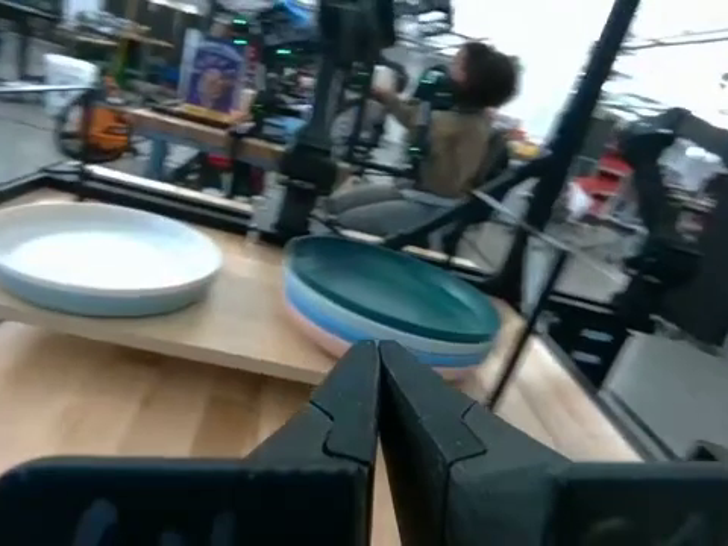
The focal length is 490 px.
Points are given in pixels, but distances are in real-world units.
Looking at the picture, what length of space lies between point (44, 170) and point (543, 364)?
2.377 ft

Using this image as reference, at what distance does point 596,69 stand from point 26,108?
524.9 centimetres

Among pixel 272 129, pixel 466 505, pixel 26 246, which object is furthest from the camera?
pixel 272 129

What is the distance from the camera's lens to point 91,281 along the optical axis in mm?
382

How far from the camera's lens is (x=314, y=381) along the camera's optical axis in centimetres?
37.1

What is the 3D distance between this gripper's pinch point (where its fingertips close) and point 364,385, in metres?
0.03

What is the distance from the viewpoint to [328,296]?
1.177 ft

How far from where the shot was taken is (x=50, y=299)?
0.33m

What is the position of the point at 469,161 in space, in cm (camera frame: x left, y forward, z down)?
(-43.1, 205.3, -45.9)

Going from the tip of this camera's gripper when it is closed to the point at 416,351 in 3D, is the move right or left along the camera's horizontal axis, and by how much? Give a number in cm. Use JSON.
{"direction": "right", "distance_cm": 3.3}

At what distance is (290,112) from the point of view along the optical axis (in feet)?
5.91

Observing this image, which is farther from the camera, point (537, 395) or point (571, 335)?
point (571, 335)

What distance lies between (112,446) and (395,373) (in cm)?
27.9

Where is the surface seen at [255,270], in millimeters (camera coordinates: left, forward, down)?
(113, 506, -2)

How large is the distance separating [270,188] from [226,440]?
0.47 meters

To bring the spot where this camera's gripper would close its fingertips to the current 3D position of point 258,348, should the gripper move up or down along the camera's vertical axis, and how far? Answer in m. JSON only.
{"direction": "down", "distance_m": 0.038}

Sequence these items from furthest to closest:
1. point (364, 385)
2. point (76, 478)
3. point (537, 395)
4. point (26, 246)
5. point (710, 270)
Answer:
1. point (710, 270)
2. point (537, 395)
3. point (26, 246)
4. point (364, 385)
5. point (76, 478)

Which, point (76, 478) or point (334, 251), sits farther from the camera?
point (334, 251)

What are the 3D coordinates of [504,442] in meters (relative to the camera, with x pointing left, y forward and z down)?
(-0.018, 0.063, 0.022)

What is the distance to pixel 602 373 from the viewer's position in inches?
33.70

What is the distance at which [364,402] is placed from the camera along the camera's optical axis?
0.07m

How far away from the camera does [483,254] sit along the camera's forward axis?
833mm

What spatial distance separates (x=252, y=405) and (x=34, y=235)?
0.24m

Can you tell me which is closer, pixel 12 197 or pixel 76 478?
pixel 76 478

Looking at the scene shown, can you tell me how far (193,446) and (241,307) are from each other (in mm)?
137

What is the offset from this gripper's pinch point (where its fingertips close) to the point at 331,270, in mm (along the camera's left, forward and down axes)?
(34, 326, -22)

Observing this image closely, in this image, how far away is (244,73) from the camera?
5.824 ft
